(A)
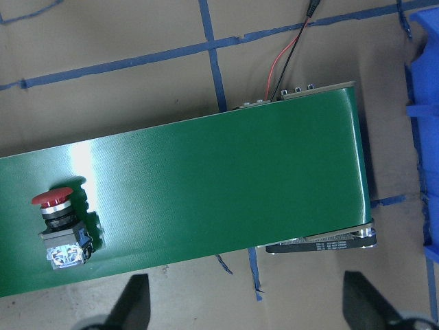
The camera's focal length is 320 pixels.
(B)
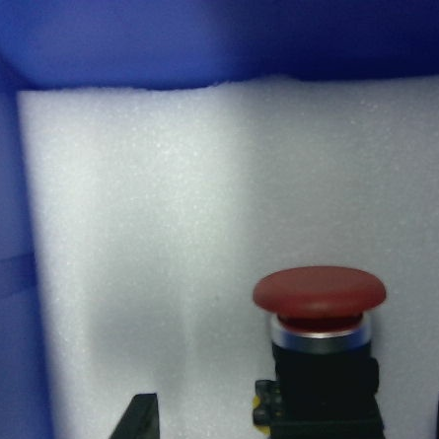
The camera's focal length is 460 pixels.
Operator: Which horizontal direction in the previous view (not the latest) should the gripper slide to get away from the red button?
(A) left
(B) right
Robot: B
